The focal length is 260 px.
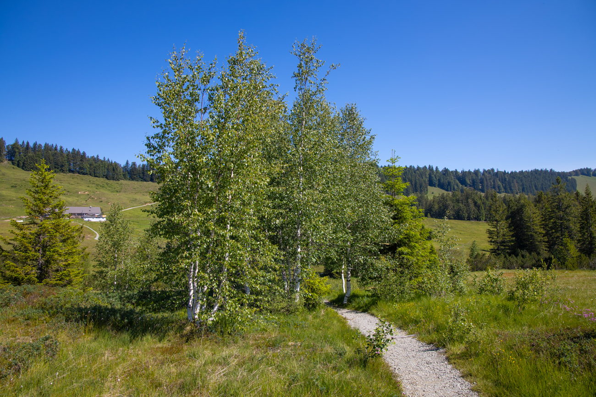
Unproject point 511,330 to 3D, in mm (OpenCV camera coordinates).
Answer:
(6732, 4180, 8320)

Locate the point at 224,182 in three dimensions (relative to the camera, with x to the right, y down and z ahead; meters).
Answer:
(-2.70, -0.57, 9.67)

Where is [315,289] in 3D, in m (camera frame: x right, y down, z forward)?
(1.13, 5.99, 17.41)

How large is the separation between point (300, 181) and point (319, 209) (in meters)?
1.97

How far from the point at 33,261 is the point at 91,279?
15.9 m

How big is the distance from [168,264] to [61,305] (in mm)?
6526

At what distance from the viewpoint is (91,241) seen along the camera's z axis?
241 ft

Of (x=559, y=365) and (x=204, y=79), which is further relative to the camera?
(x=204, y=79)

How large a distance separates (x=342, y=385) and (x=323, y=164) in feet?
36.8

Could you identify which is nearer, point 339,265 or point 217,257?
point 217,257

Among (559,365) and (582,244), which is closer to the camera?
(559,365)

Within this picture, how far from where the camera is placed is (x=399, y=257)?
1986 cm

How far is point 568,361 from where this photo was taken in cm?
598

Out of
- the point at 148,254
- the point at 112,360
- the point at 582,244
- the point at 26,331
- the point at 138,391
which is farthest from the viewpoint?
the point at 582,244

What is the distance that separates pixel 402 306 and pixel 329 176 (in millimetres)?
7983

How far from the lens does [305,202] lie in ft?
46.1

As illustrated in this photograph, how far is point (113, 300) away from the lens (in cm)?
1414

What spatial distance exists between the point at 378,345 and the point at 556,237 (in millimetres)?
75170

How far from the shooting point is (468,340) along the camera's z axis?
26.3 ft

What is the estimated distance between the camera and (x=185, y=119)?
9867mm

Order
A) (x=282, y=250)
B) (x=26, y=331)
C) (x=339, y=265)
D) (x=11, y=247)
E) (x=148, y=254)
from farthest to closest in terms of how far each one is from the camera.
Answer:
(x=11, y=247), (x=148, y=254), (x=339, y=265), (x=282, y=250), (x=26, y=331)

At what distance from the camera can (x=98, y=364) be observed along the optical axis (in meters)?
6.28

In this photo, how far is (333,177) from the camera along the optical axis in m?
16.2
